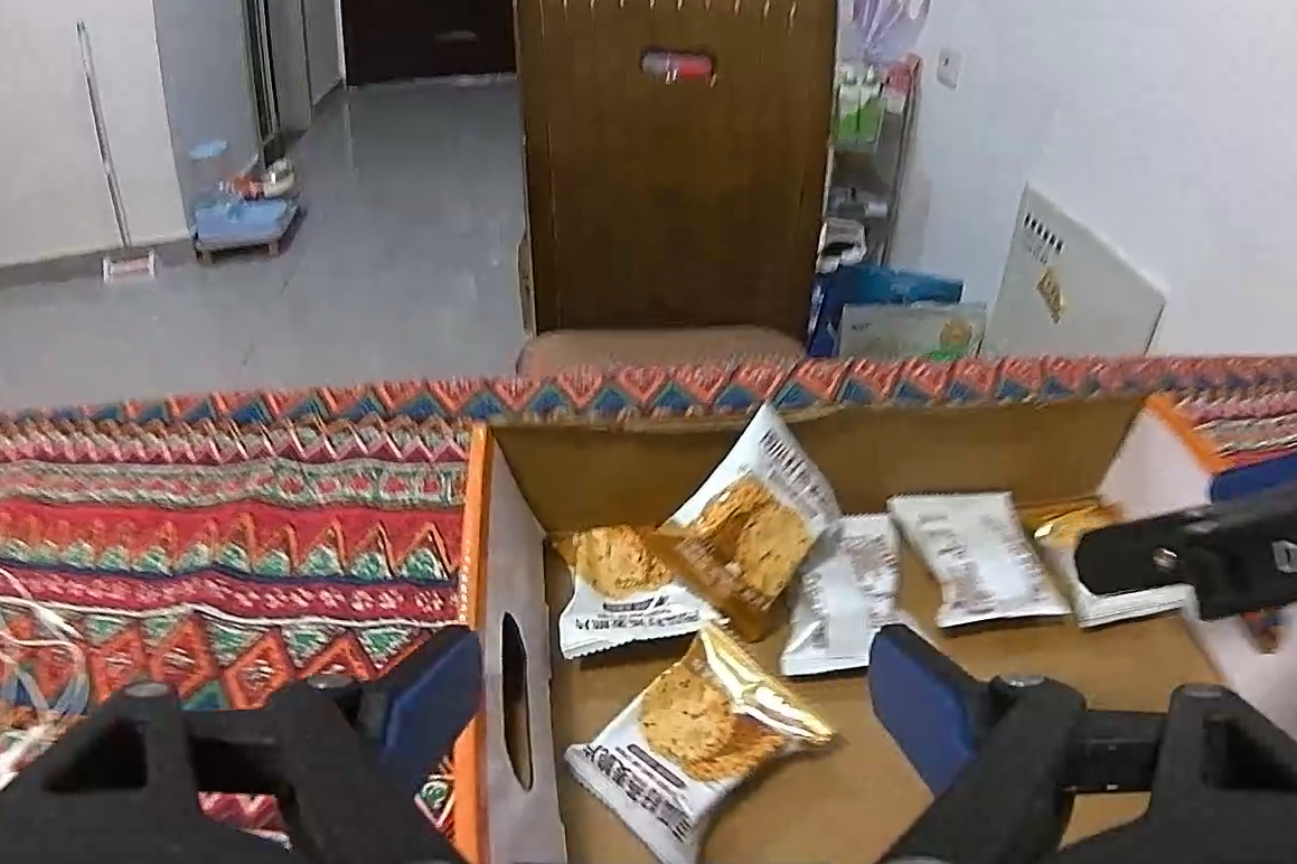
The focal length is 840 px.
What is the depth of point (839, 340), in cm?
157.2
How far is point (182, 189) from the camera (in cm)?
221.4
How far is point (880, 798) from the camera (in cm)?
27.8
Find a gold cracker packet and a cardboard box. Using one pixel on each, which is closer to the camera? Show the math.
Gold cracker packet: pixel (742, 535), depth ≈ 32.4 cm
Cardboard box: pixel (836, 807), depth ≈ 27.4 cm
Compare the depths: 27.4 < 32.4
Answer: cardboard box
